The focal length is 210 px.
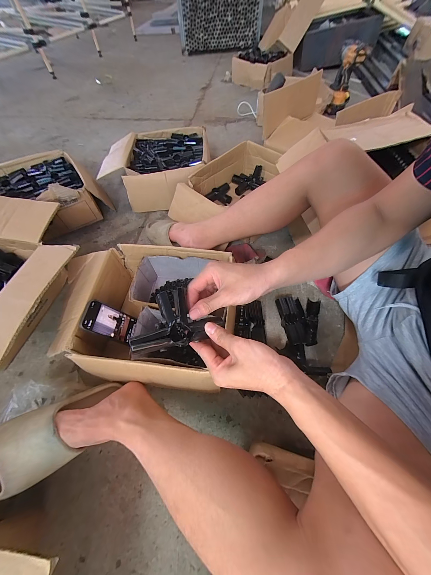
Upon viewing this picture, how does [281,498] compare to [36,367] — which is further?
[36,367]

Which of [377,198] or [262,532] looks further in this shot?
[377,198]

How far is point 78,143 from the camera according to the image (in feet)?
3.932

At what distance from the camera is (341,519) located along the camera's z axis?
0.227 m

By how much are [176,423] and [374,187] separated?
1.856 ft

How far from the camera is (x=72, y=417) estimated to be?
0.370m

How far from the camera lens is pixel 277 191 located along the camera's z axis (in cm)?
49.7

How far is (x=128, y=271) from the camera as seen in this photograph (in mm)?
646

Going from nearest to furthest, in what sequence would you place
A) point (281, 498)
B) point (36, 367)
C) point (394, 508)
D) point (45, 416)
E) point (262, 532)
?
point (394, 508) → point (262, 532) → point (281, 498) → point (45, 416) → point (36, 367)

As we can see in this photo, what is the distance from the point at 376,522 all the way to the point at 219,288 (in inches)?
10.98

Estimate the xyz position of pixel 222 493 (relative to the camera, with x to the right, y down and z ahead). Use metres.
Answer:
(0.008, 0.253, 0.264)

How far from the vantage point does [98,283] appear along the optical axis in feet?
1.698

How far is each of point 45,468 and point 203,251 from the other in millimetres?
506

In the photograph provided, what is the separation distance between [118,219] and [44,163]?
0.392 metres

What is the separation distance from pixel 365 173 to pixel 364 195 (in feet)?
0.134

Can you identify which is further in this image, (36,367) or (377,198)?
(36,367)

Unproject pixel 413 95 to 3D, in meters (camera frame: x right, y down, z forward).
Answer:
(0.900, -0.868, 0.970)

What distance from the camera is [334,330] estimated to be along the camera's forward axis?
22.15 inches

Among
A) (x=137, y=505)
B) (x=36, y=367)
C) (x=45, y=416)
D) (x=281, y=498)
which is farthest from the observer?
(x=36, y=367)

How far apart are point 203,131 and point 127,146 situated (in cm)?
32.6

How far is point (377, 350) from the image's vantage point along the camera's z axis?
0.394 meters

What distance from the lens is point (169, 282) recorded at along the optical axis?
2.090ft

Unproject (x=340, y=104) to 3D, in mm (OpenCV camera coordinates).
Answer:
(692, -1014, 1185)
